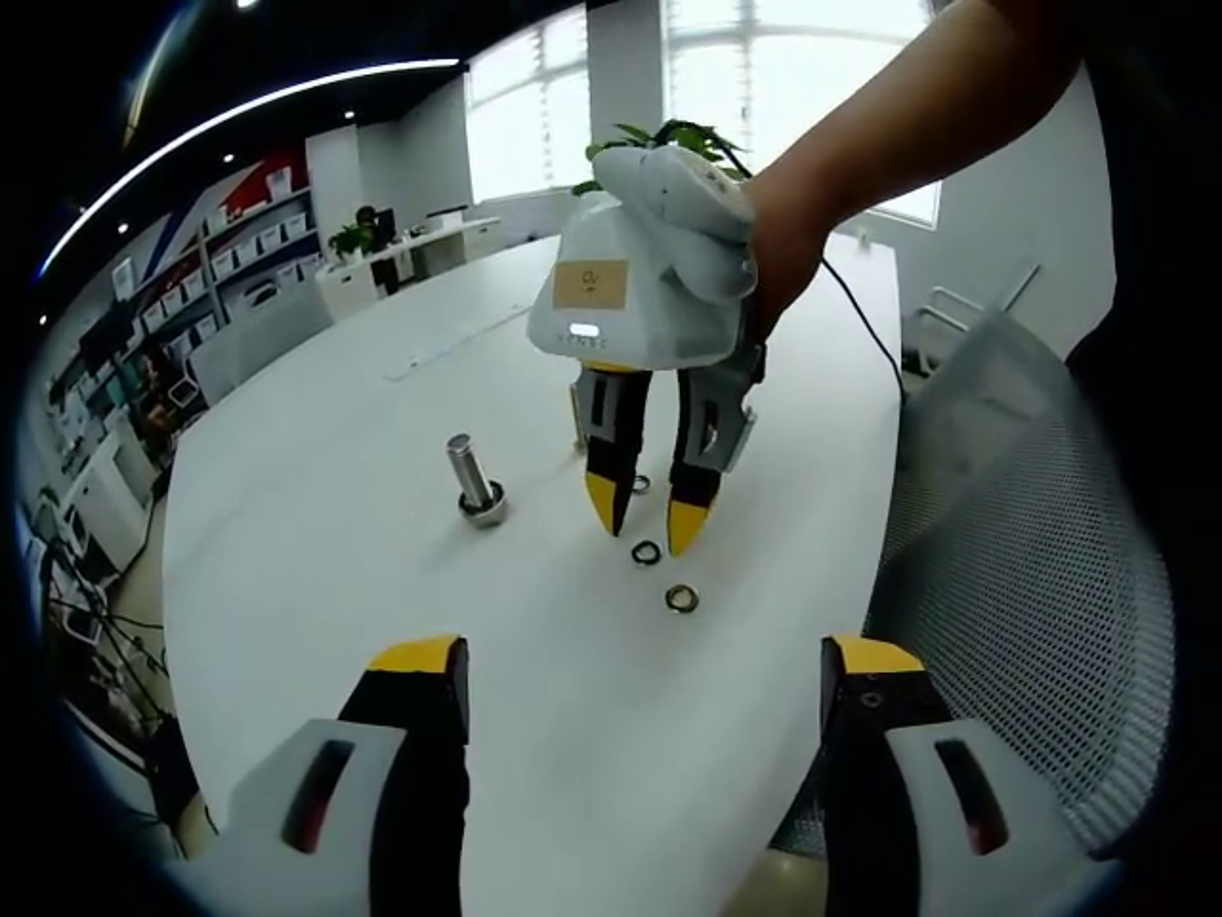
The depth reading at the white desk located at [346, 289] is 1638 mm.
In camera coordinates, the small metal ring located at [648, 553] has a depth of 255 mm.
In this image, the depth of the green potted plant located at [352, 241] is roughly 2218 mm.
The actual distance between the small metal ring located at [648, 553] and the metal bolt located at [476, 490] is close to 123 mm.
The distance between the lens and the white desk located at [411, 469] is 332 mm.
